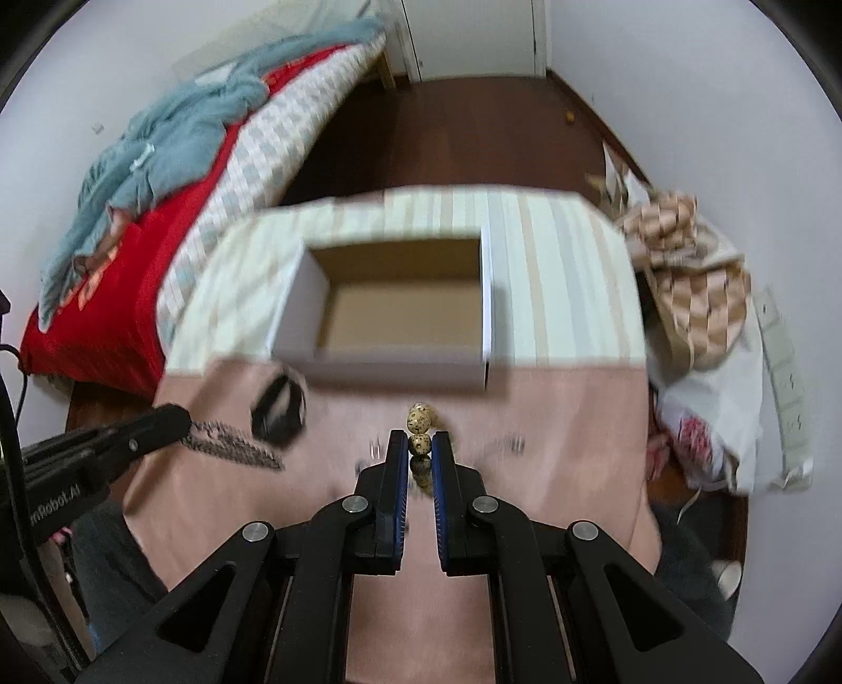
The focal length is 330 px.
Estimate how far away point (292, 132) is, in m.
0.597
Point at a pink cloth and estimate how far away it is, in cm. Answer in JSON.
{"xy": [419, 625], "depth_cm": 20.5}
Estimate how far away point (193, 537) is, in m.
0.261
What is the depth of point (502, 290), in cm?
31.7
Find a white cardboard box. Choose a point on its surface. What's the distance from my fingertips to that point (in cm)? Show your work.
Where the fingertips would meet: pixel (421, 446), depth ≈ 12.9 cm
White cardboard box: pixel (387, 312), depth ≈ 32.7 cm
Forward = object depth - fingertip depth = 32.7 - 12.9 = 19.8 cm
Right of the fingertips ≈ -3.3 cm
Down from the fingertips ≈ -8.2 cm
Total distance = √(forward² + right² + down²) = √(19.8² + (-3.3)² + (-8.2)²) = 21.7 cm
